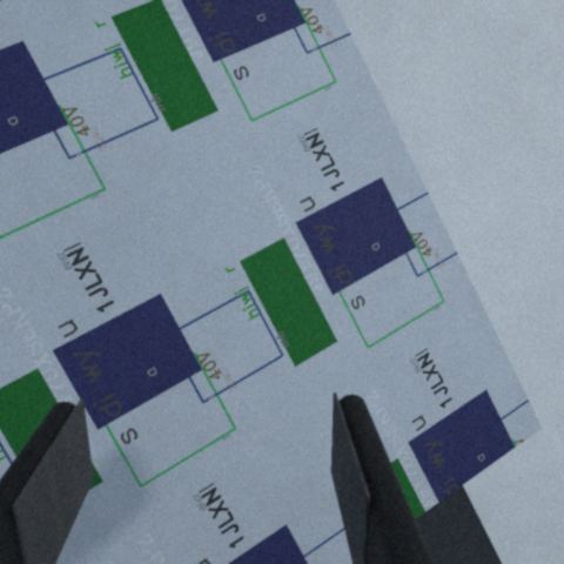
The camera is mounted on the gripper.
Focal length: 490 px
1. Is the closest approach of the TCP's axis to the sheet of paper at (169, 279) within 1 cm?
1: No
2: Yes
1
2. if the hand moves 3 cm straight ahead, does it still fall short of the sheet of paper
1: No
2: Yes
2
3. Required end-effector translation to the point at (37, 147)?
1: 6 cm right, 6 cm up, 6 cm forward
2: 6 cm left, 6 cm down, 6 cm forward
3: 6 cm right, 6 cm down, 6 cm forward
4: 6 cm left, 6 cm up, 6 cm forward
4
4. The point at (15, 149): left or right of the hand?
1: left
2: right
1
